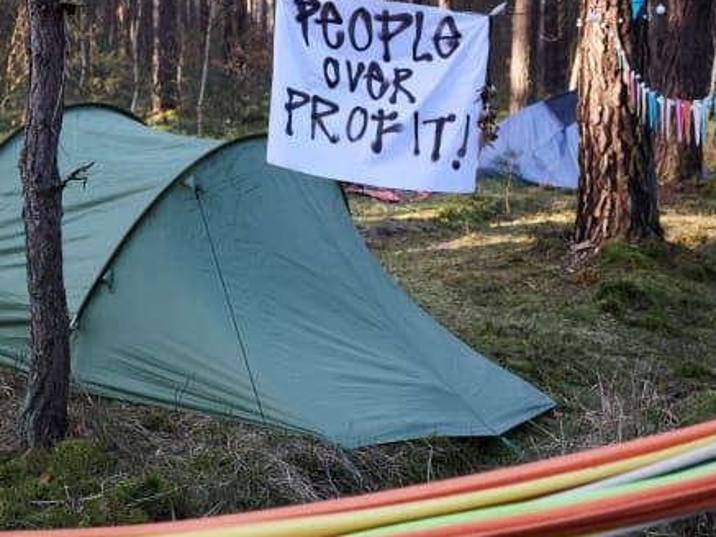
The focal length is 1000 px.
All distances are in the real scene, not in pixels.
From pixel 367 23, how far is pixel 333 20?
0.17m

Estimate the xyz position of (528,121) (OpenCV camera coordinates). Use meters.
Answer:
(2.29, -1.99, 13.75)

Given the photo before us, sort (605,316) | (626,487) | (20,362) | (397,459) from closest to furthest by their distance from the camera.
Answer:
(626,487) → (397,459) → (20,362) → (605,316)

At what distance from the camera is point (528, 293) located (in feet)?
24.2

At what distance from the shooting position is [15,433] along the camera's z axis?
4.11 meters

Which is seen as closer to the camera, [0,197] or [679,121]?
[0,197]

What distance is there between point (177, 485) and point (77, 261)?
1.72 meters

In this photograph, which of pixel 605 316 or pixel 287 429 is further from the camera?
pixel 605 316

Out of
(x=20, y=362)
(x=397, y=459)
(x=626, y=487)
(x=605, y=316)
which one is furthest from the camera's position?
(x=605, y=316)

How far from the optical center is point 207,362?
4673 mm

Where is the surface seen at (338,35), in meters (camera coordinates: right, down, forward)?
(-0.09, -1.06, 4.49)

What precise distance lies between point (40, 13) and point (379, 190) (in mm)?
8273

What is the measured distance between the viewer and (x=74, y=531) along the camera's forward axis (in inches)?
71.1

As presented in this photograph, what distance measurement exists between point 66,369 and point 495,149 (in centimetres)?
1055

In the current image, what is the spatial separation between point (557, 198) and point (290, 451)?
29.6 ft

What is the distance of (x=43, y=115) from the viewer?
3.68m

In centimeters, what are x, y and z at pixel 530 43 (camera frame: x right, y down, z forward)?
(253, -334, 1495)

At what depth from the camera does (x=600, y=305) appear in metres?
6.99

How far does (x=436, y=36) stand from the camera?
15.2 ft

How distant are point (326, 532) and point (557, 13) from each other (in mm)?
21050

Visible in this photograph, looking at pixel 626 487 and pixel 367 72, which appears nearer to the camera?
pixel 626 487

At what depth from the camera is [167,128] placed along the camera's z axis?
14276 mm

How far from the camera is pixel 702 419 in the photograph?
4.29m
